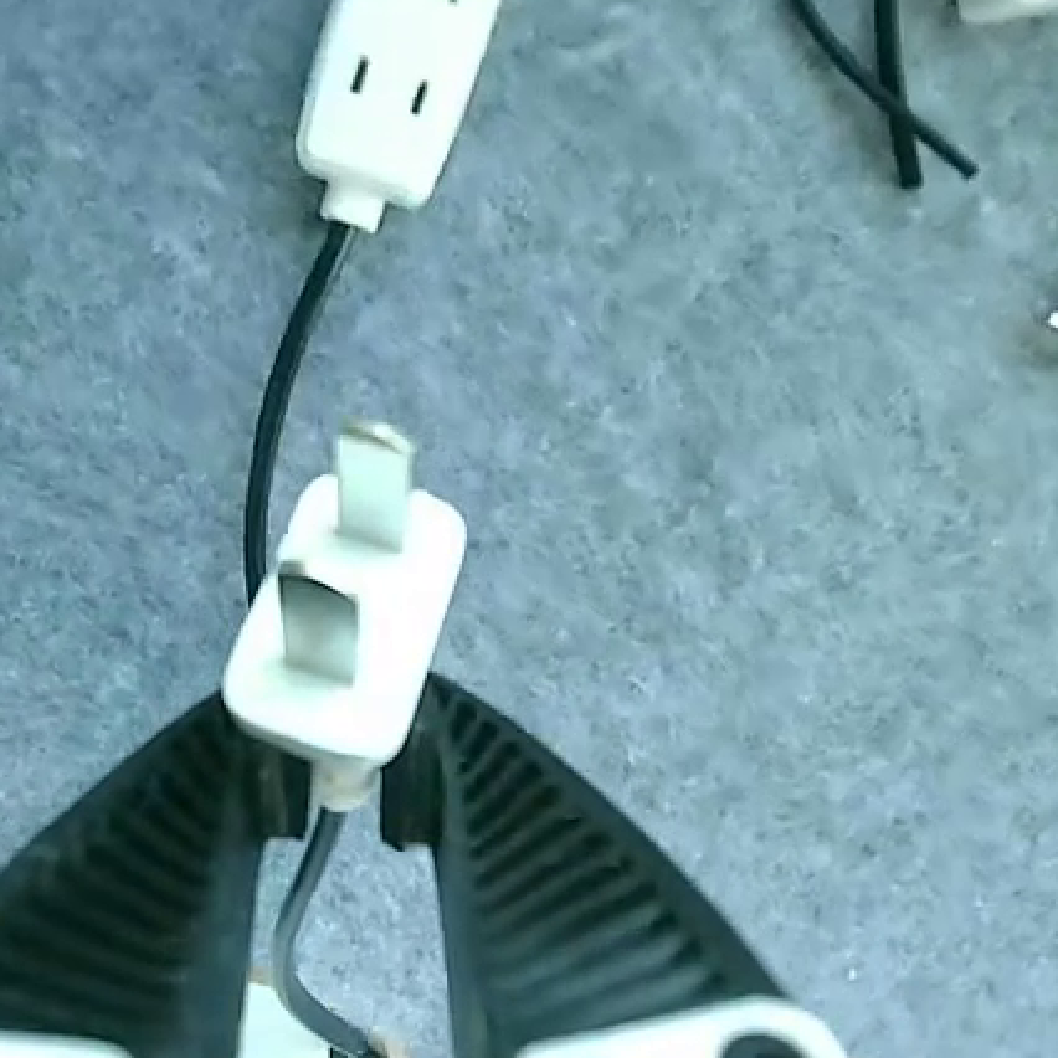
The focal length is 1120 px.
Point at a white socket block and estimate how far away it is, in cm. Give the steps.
Location: (403, 53)
Edges: (317, 49), (468, 99)
Span in the image = √((468 − 317)² + (99 − 49)²) = 159 px
True span ≈ 2.9 cm
Distance from the camera = focal length × true span ÷ span in the image = 1120 × 2.9 ÷ 159 = 20.4 cm
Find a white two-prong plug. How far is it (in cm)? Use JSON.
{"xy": [348, 607], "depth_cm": 10.5}
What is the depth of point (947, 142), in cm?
23.2
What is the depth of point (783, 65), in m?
0.231
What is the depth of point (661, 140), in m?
0.232
